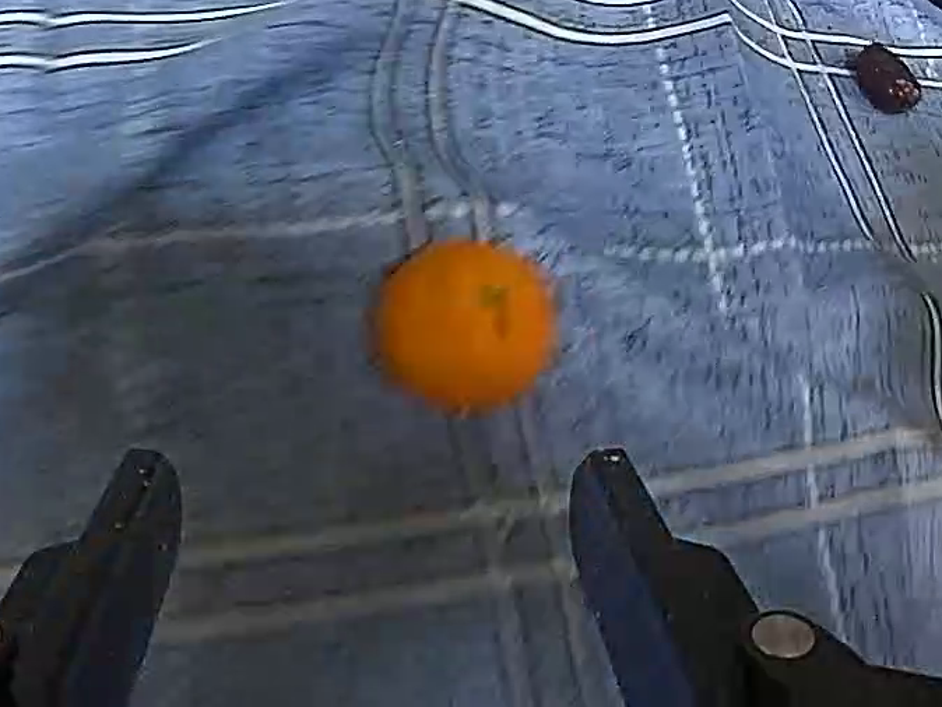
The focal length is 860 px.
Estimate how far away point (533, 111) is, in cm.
23.0
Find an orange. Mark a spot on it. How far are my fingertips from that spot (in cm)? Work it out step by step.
Where the fingertips would meet: pixel (374, 466), depth ~ 13.1 cm
Orange: pixel (464, 327), depth ~ 16.6 cm
Ahead = object depth - fingertip depth = 16.6 - 13.1 = 3.5 cm
Right of the fingertips ~ 1.7 cm
Down from the fingertips ~ -1.8 cm
Distance = sqrt(ahead**2 + right**2 + down**2) = sqrt(3.5**2 + 1.7**2 + (-1.8)**2) = 4.3 cm
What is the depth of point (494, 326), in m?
0.17
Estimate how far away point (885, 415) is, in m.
0.20
